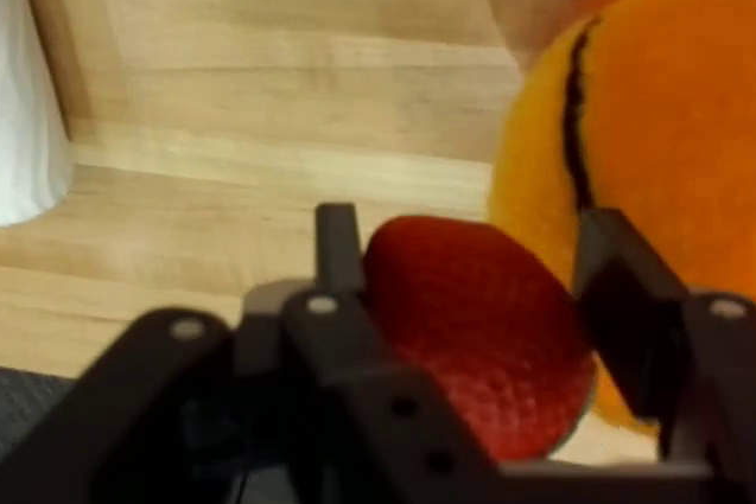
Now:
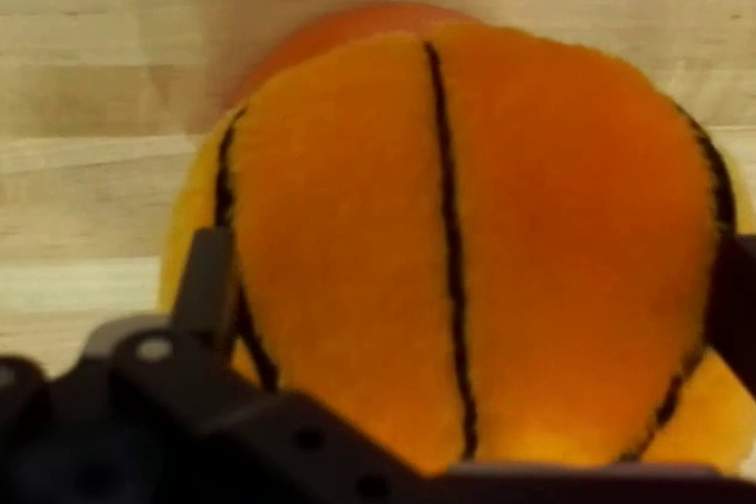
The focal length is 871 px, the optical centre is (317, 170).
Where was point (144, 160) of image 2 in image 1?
[464, 68]
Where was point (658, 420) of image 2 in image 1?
out of view
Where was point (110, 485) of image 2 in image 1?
on the gripper
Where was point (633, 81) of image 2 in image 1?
out of view
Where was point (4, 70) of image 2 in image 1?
out of view
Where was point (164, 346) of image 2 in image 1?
on the gripper
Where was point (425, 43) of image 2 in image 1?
out of view
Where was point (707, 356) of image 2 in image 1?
out of view
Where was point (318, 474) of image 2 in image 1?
on the gripper
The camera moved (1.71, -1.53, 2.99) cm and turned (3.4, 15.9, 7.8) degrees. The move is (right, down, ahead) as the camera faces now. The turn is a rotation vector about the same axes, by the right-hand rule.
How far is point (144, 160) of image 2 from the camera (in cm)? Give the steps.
Match in image 1: (464, 68)
Lens distortion: small
Corrected for the turn = (464, 68) rotated by (-3.4, -15.9, -7.8) degrees = (210, 118)
Shift in x = 210 - 144 = 66 px
Pixels from centre = 210 - 317 = -107 px
Depth = (focal length * move right - pixels from centre * move ahead) / shift = (871 * 1.71 - (-107) * 2.99) / 66 = (1489.41 - (-319.93)) / 66 = 1809.34 / 66 = 27.4 cm
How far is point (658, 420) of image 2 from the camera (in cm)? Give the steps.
Match in image 1: out of view, so can't triangulate
Estimated depth ~ 14.8 cm
